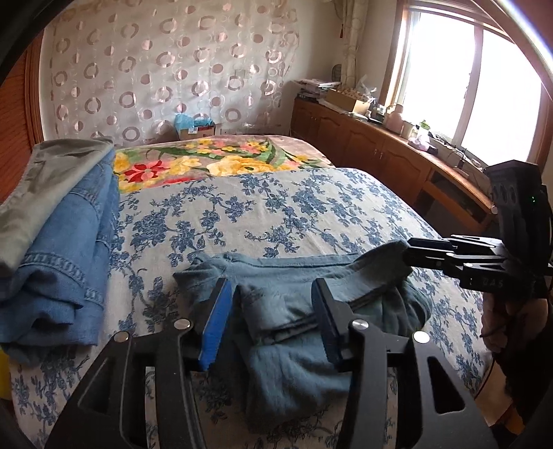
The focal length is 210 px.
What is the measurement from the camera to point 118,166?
768 millimetres

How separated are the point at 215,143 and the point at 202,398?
45.57 inches

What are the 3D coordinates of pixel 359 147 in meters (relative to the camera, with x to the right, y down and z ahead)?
(0.648, -0.635, 1.386)

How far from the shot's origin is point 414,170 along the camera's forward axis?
1064 mm

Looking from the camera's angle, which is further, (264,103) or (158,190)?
(264,103)

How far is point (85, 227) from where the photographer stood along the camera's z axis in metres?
0.125

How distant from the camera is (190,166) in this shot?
830mm

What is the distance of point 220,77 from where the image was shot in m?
1.382

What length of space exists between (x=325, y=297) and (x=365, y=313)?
102 millimetres

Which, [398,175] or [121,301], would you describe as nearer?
[121,301]

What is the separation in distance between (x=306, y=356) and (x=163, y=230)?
19.7 cm

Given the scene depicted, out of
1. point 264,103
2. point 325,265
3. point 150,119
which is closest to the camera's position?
point 325,265

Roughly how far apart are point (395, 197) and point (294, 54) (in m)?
1.886

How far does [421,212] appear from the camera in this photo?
120.8cm

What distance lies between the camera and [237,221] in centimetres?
25.6

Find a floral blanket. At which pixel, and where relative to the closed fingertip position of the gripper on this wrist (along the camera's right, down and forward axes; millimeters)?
(207, 162), offset (-278, -353, 749)

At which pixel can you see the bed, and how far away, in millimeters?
(276, 207), 289 millimeters

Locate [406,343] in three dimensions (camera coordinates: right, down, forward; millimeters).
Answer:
(53, 42, 64)

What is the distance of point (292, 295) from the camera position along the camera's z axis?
0.156 meters
